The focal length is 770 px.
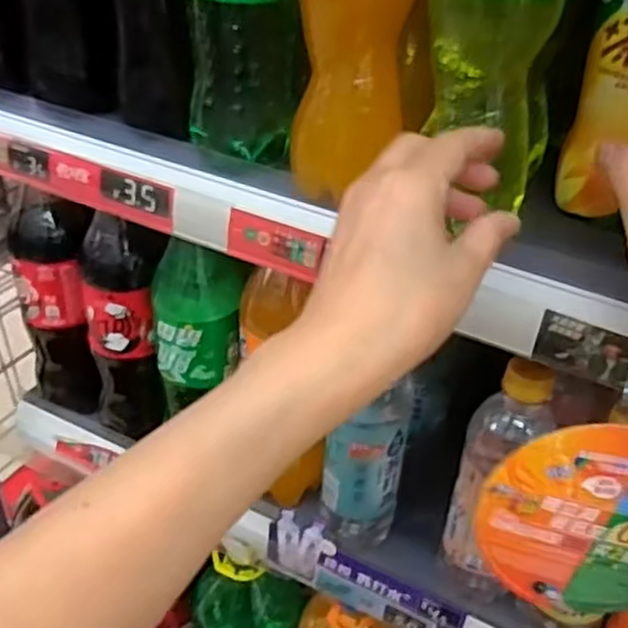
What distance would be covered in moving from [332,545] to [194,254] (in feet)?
0.826

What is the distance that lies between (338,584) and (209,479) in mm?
397

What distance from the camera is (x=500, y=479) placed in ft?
1.130

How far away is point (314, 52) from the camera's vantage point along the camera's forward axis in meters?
0.413

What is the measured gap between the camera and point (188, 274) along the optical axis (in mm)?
573

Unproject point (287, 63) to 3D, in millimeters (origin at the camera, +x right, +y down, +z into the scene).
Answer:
(-15, -146, 457)

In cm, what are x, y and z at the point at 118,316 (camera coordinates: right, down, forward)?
(-15.3, 0.3, 61.3)

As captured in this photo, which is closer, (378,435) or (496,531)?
(496,531)

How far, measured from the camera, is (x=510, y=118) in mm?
389

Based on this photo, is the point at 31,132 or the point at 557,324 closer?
the point at 557,324

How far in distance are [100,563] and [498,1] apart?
29.5 cm

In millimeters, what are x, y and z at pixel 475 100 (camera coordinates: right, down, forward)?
(82, -106, 389)

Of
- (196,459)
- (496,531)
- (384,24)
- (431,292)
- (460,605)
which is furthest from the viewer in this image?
(460,605)

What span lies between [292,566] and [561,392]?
0.262 m

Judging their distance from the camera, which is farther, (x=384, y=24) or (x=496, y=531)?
(x=384, y=24)

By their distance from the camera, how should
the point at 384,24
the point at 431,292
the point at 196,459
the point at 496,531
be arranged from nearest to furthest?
1. the point at 196,459
2. the point at 431,292
3. the point at 496,531
4. the point at 384,24

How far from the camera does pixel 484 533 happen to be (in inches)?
14.09

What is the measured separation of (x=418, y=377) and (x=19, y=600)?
17.59 inches

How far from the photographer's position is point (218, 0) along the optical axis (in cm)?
41.9

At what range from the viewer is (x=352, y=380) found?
274 millimetres

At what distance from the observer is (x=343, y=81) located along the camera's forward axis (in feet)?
1.368

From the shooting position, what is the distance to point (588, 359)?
385 mm

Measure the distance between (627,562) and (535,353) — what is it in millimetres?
111
